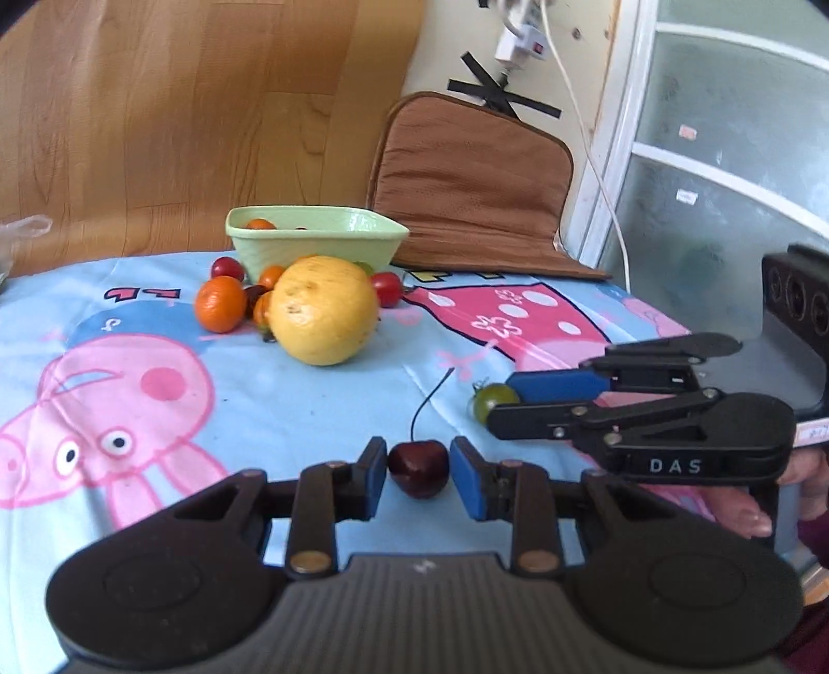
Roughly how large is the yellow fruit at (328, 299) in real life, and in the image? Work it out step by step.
Real span ≈ 6.3 cm
Edges: (296, 358), (350, 262)
Span in pixels = √((350 - 296)² + (358 - 262)²) = 110 px
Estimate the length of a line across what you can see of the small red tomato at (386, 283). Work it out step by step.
Real span ≈ 2.9 cm
Edges: (382, 272), (395, 305)
Span in pixels = √((395 - 382)² + (305 - 272)²) = 35 px
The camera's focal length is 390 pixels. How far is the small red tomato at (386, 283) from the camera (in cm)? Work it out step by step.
Distance = focal length · real span / span in pixels = 390 · 2.9 / 35 = 32.3 cm
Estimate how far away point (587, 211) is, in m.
0.666
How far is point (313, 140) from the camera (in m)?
0.426
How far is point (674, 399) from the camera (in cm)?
14.2
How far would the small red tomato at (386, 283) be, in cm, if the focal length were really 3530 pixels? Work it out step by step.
Distance = focal length · real span / span in pixels = 3530 · 2.9 / 35 = 292.5 cm
